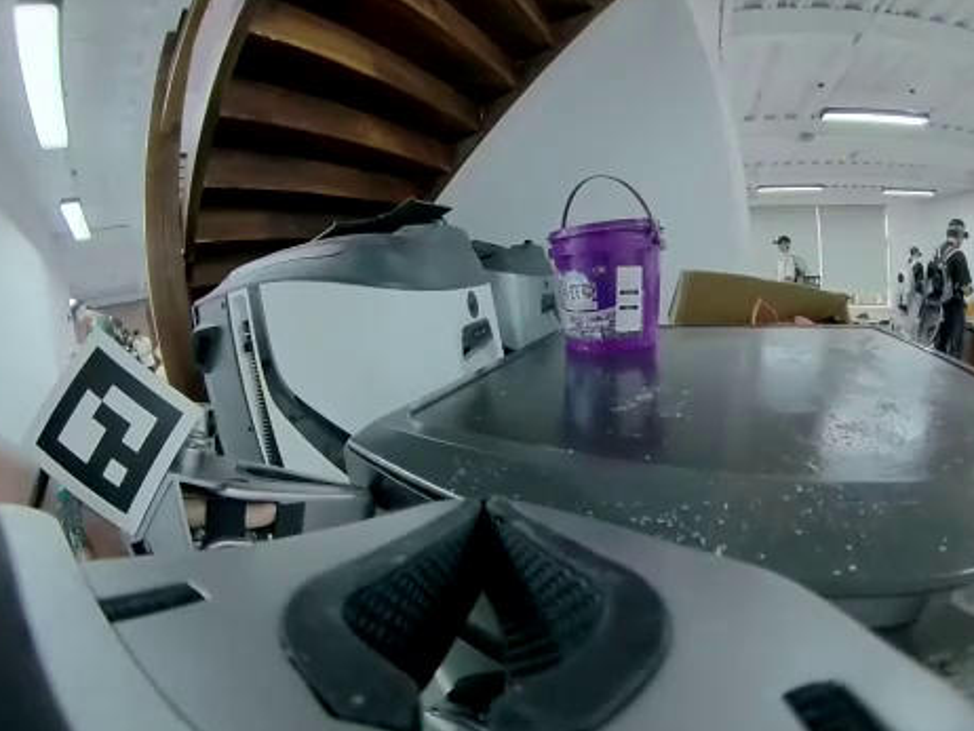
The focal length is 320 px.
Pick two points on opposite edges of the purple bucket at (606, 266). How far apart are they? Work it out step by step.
True span ≈ 13.7 cm
Edges: (557, 271), (659, 256)
Apparent span = √((659 - 557)² + (271 - 256)²) = 103 px
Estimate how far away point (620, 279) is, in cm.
37.9
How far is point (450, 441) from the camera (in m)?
0.208
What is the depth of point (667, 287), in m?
1.392
